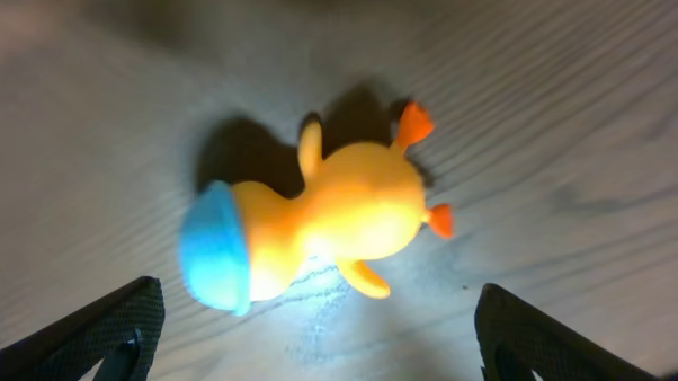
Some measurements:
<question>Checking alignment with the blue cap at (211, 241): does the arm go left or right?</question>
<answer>Left</answer>
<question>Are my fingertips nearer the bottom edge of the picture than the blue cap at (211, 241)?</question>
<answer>Yes</answer>
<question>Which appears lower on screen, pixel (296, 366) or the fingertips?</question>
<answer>Pixel (296, 366)</answer>
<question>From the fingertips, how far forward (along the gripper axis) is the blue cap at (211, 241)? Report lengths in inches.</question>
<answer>About 1.6 inches</answer>
